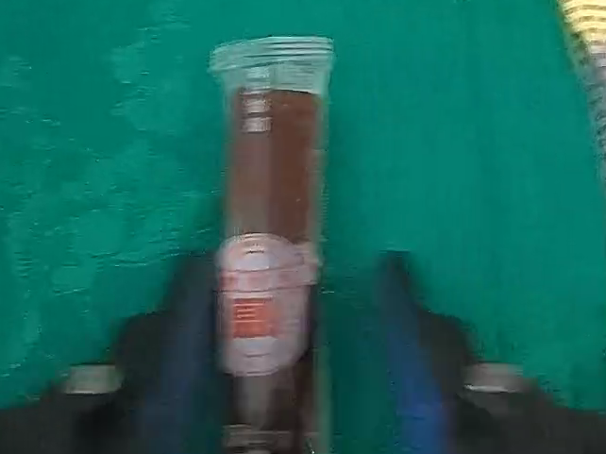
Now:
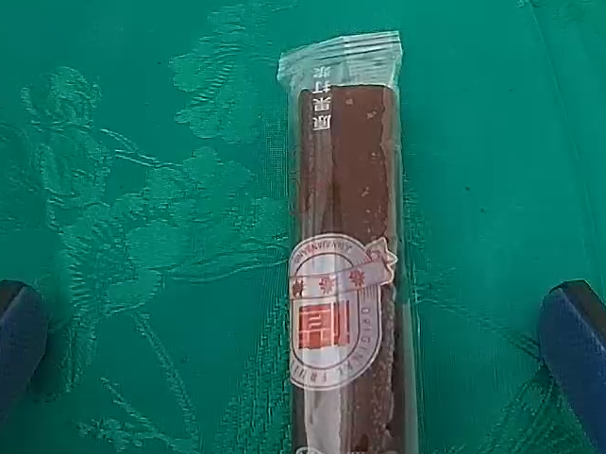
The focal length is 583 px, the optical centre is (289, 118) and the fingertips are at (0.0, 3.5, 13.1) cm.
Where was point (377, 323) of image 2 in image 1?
[303, 318]
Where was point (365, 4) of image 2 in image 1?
out of view
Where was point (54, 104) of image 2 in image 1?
[1, 92]
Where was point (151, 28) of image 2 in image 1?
[93, 18]
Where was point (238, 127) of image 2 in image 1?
[172, 121]
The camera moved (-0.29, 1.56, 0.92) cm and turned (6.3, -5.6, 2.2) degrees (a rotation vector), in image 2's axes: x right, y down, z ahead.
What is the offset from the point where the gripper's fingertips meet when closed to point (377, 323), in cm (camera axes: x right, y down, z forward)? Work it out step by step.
In image 1: (303, 318)
Lens distortion: small
With the camera's turn undone = (303, 318) rotated by (-6.3, 5.6, -2.2) degrees = (372, 393)
Disparity in y = 393 - 323 = 70 px
Pixels from centre = 393 - 118 = 275 px
Depth = (focal length · move down - pixels from centre · move ahead) / disparity = (583 · 1.56 - 275 · 0.92) / 70 = (909.48 - 253) / 70 = 656.48 / 70 = 9.4 cm
Right of the camera ≈ 1.5 cm
Down from the camera ≈ 3.5 cm
Offset = (right, down, depth) - fingertips = (1.5, 3.5, 9.4) - (0.0, 3.5, 13.1) = (1.5, 0.0, -3.7) cm
If I closed now, would that point be between the fingertips? maybe
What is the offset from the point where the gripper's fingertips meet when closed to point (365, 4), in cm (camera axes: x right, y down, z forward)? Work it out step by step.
In image 1: out of view, so can't triangulate
Depth by eye ≈ 16.3 cm
Right of the camera = (x - centre x) · depth / focal length = (365 - 289) · 16.3 / 583 = 2.1 cm
Down from the camera = (y - centre y) · depth / focal length = (4 - 118) · 16.3 / 583 = -3.2 cm
Offset = (right, down, depth) - fingertips = (2.1, -3.2, 16.3) - (0.0, 3.5, 13.1) = (2.1, -6.7, 3.2) cm
If I closed now, would that point be between the fingertips? no
